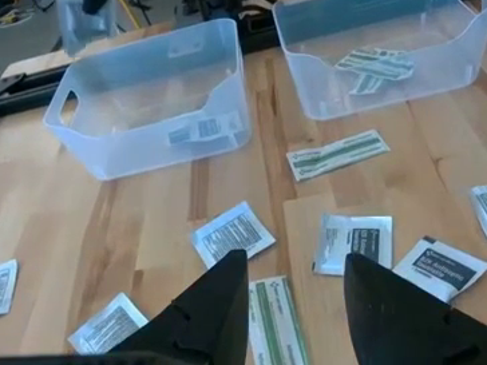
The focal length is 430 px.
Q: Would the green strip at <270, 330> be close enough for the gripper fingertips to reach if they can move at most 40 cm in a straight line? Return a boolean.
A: true
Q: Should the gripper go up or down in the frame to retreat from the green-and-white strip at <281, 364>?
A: up
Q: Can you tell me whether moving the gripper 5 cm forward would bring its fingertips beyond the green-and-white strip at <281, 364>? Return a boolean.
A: false
